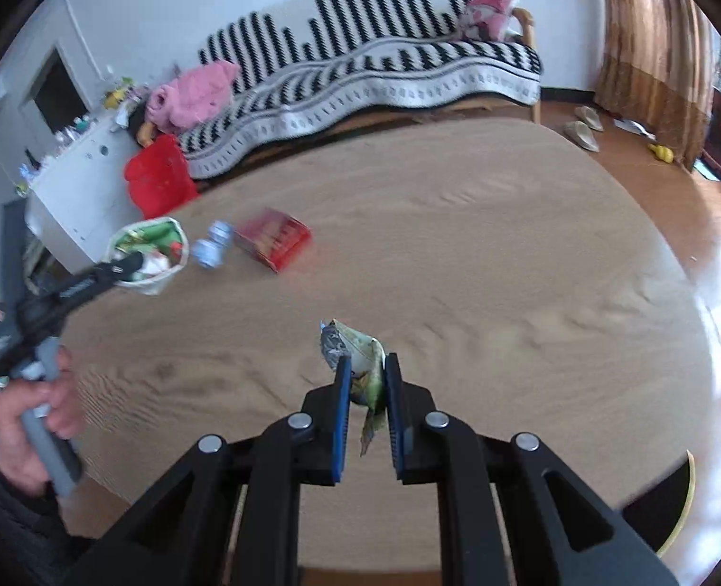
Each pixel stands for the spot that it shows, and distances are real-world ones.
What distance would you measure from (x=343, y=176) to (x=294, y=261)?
0.159 metres

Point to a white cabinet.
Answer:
[77, 192]

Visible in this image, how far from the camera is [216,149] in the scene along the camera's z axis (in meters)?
0.944

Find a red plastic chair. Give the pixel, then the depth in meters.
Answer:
[157, 178], 0.964 meters

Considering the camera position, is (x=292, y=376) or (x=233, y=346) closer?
(x=292, y=376)

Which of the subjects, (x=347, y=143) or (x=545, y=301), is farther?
(x=347, y=143)

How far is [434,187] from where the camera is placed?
0.328m

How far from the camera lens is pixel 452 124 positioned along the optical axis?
1.374 feet

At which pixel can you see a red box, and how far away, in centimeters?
(273, 237), 30.9 centimeters

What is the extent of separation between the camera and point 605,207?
0.241 meters

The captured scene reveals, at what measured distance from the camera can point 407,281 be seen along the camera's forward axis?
0.854 feet

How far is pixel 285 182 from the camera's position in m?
0.434

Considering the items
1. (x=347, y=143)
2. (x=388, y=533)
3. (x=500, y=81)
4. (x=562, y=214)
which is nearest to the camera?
(x=388, y=533)

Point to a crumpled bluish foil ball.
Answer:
[214,244]

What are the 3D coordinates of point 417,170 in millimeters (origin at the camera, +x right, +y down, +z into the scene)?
(74, -161, 358)

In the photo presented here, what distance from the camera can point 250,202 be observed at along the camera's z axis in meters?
0.430

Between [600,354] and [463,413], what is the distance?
0.397 ft

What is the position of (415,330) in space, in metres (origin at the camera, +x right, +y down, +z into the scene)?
(0.043, 0.030, 0.230)

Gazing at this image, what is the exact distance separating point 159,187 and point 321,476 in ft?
4.439

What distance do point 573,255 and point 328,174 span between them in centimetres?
34.1

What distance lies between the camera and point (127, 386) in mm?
284
